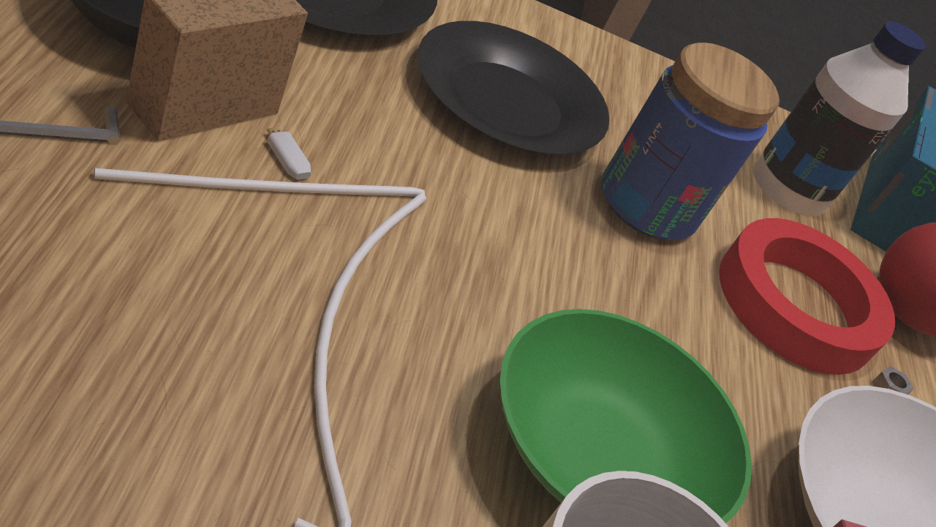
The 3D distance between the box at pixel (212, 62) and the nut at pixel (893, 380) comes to 45.0 cm.
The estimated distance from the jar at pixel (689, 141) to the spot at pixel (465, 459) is 24.3 cm.
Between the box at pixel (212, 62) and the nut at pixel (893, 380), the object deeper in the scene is the nut.
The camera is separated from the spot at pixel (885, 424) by 59.4 cm.
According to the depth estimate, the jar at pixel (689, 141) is 61.9 cm from the camera.
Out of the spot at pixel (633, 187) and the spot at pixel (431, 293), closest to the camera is the spot at pixel (431, 293).
